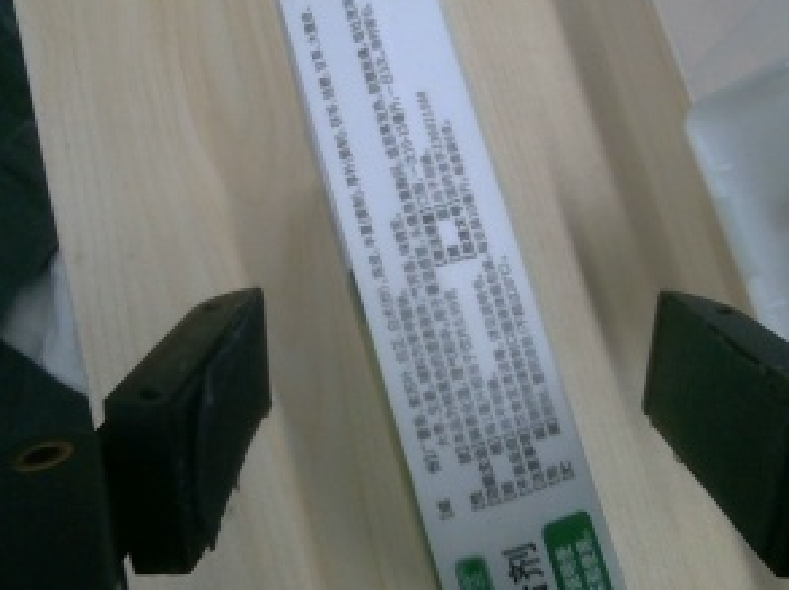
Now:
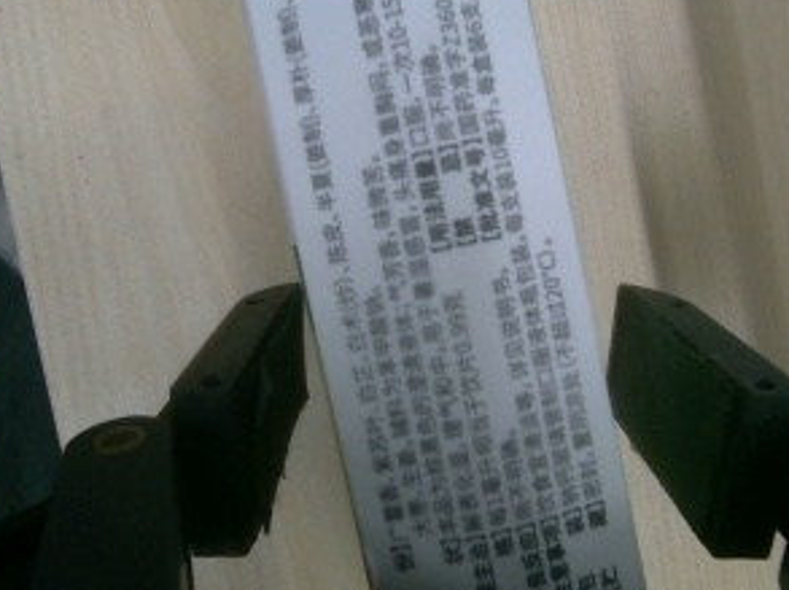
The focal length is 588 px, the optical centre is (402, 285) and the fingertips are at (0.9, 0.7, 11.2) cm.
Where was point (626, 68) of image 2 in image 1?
[555, 165]
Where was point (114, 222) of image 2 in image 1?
[158, 305]
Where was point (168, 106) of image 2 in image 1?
[202, 213]
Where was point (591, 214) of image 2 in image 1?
[541, 275]
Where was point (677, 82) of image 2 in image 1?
[594, 173]
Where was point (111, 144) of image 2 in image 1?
[156, 244]
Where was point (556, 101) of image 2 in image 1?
[505, 191]
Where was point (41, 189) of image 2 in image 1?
[98, 283]
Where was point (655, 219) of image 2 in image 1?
[591, 275]
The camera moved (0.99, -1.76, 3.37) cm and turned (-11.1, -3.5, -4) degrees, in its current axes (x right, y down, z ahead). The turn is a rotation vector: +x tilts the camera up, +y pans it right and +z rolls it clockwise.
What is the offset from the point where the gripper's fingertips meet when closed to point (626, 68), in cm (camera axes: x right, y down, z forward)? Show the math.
Match in image 1: (555, 165)
Lens distortion: small, but there's too little parallax to triangulate reliably
Depth ≈ 14.8 cm
Right of the camera = (x − centre x) × depth ÷ focal length = (626 − 402) × 14.8 ÷ 588 = 5.6 cm
Down from the camera = (y − centre y) × depth ÷ focal length = (68 − 285) × 14.8 ÷ 588 = -5.5 cm
From the fingertips = (right, down, depth) − fingertips = (5.6, -5.5, 14.8) − (0.9, 0.7, 11.2) = (4.7, -6.2, 3.6) cm
Between the fingers? no
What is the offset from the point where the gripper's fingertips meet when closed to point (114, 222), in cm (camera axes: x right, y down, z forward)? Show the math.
Match in image 1: (158, 305)
Lens distortion: small
With the camera's turn undone = (158, 305) rotated by (11.1, 3.5, 4) degrees = (199, 175)
Parallax in x = 199 − 114 = 85 px
Pixels from centre = 199 − 402 = -203 px
Depth = (focal length × move right − pixels from centre × move ahead) ÷ parallax = (588 × 0.99 − (-203) × 3.37) ÷ 85 = (582.12 − (-684.11)) ÷ 85 = 1266.23 ÷ 85 = 14.9 cm
Right of the camera = (x − centre x) × depth ÷ focal length = (114 − 402) × 14.9 ÷ 588 = -7.3 cm
Down from the camera = (y − centre y) × depth ÷ focal length = (222 − 285) × 14.9 ÷ 588 = -1.6 cm
From the fingertips = (right, down, depth) − fingertips = (-7.3, -1.6, 14.9) − (0.9, 0.7, 11.2) = (-8.2, -2.3, 3.7) cm
Between the fingers? no
